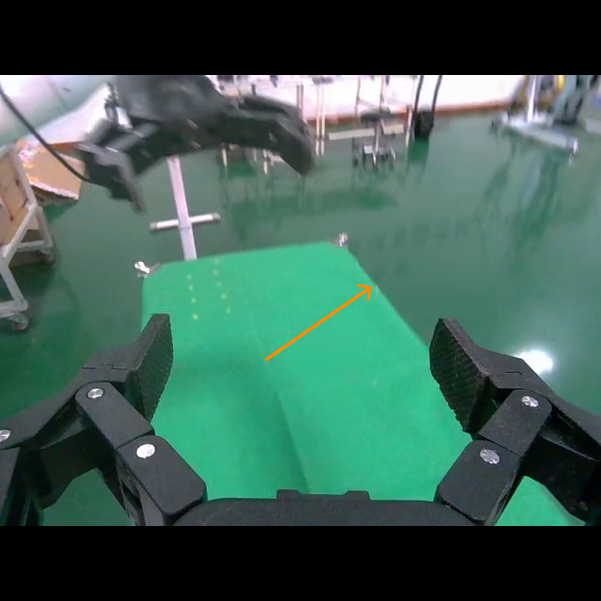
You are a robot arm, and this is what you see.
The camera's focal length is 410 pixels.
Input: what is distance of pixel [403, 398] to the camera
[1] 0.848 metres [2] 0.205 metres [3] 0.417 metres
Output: 1
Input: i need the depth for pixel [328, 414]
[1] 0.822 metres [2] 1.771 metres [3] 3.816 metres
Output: 1
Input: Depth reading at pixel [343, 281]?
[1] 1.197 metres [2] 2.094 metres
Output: 1
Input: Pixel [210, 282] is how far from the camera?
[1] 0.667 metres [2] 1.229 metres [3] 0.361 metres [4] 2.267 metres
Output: 2
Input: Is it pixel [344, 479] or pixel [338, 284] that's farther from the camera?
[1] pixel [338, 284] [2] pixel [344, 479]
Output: 1
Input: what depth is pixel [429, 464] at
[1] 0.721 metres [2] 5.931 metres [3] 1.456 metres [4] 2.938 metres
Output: 1
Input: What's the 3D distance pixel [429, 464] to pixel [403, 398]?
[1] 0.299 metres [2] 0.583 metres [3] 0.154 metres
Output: 3
